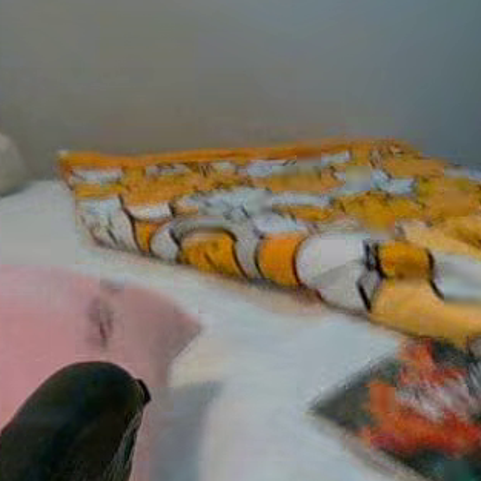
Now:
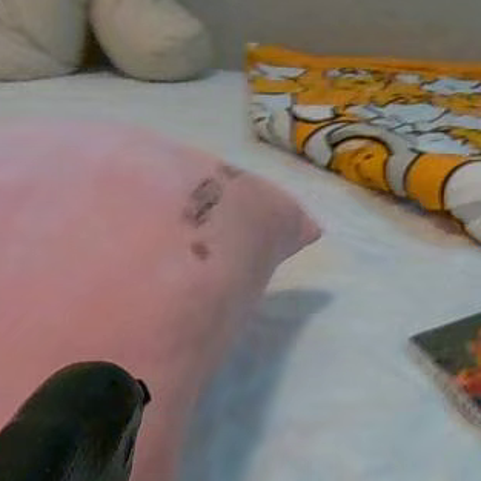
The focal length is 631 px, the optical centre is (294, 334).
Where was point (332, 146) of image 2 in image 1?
[177, 241]
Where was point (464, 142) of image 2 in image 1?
[293, 217]
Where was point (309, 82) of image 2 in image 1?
[132, 182]
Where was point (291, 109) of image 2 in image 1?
[126, 211]
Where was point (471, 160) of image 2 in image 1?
[309, 234]
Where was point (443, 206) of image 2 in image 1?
[297, 280]
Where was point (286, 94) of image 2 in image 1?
[114, 197]
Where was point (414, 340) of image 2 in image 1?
[313, 409]
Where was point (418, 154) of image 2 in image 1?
[261, 236]
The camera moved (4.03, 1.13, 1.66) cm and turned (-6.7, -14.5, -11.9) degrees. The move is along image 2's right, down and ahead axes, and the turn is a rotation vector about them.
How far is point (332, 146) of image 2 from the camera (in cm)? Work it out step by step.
Same point in image 1: (177, 241)
Lens distortion: small
With the camera's turn undone = (177, 241) rotated by (6.7, 14.5, 11.9) degrees = (366, 160)
Parallax in x = 366 - 332 = 34 px
Pixels from centre = 366 - 294 = 72 px
Depth = (focal length × move right - pixels from centre × move ahead) / parallax = (631 × 4.03 - 72 × 1.66) / 34 = (2542.93 - 119.52) / 34 = 2423.41 / 34 = 71.3 cm
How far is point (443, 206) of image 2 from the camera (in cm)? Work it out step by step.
Same point in image 1: (297, 280)
Lens distortion: small
With the camera's turn undone = (297, 280) rotated by (6.7, 14.5, 11.9) degrees = (481, 220)
Parallax in x = 481 - 443 = 38 px
Pixels from centre = 481 - 294 = 187 px
Depth = (focal length × move right - pixels from centre × move ahead) / parallax = (631 × 4.03 - 187 × 1.66) / 38 = (2542.93 - 310.42) / 38 = 2232.51 / 38 = 58.8 cm
